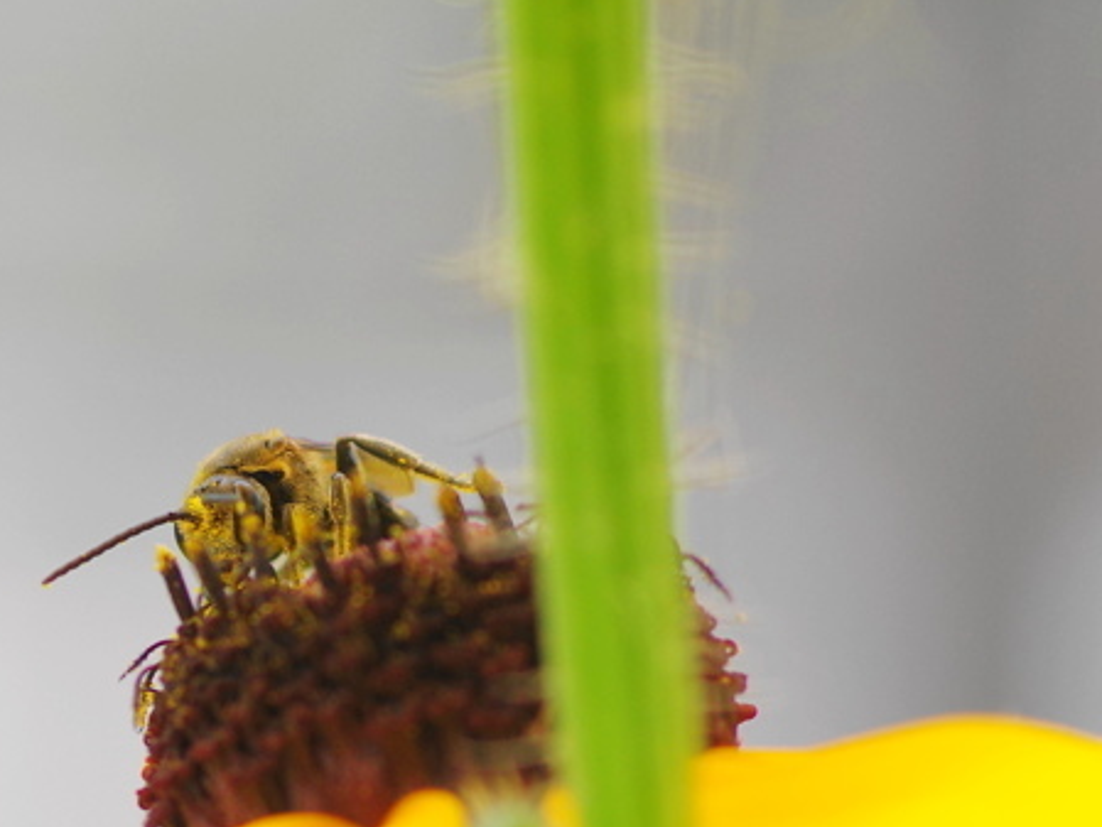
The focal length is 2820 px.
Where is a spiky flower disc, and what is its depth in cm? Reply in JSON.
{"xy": [366, 688], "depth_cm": 7.2}
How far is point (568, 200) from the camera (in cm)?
4.1
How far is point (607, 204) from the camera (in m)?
0.041
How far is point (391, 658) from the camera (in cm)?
7.3
